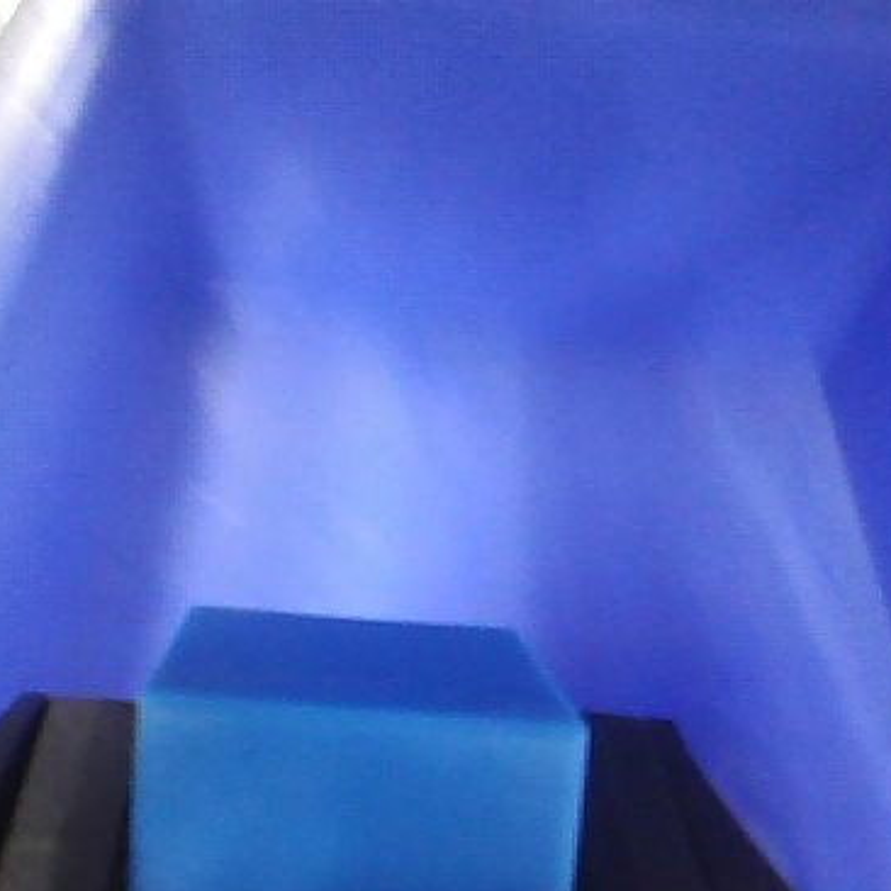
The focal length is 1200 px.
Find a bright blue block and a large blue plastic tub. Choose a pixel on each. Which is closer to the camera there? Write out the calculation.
Bright blue block: at (359, 789), depth ≈ 9.3 cm
Large blue plastic tub: at (663, 339), depth ≈ 54.7 cm
Compare the depths: 9.3 < 54.7
Closer: bright blue block
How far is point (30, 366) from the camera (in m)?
0.359
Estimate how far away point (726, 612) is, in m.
0.460
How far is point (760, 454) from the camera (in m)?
0.517
